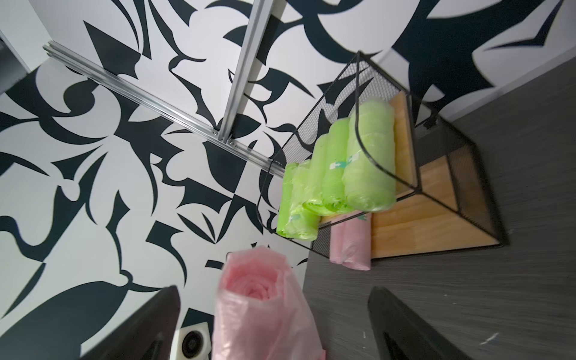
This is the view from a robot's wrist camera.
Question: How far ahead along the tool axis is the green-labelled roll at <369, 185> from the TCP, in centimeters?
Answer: ~13 centimeters

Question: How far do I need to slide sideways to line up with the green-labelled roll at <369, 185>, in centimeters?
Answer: 10 centimeters to the right

